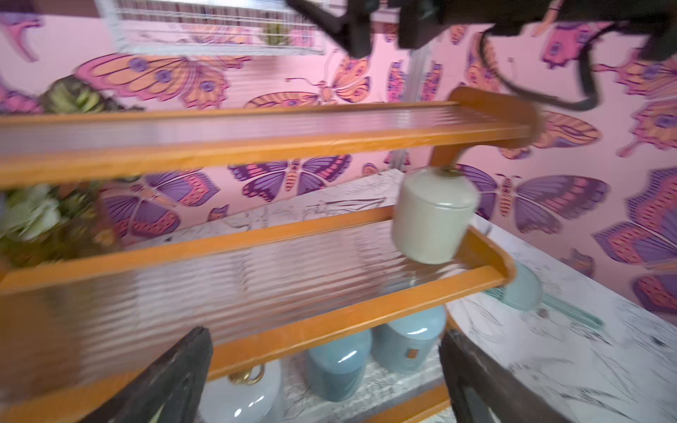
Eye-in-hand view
Of the cream tea canister seen at <434, 215> and the shelf seen at <255, 147>, the one farther from the camera is the cream tea canister.
The estimated depth of pixel <344, 148> from the camera is one hundred fifty-six millimetres.
From where the picture was taken, pixel <195, 343> is about eighty-three millimetres away.
Relative to the camera, pixel <225, 348> sits at a depth of one hundred seventy-eight millimetres.
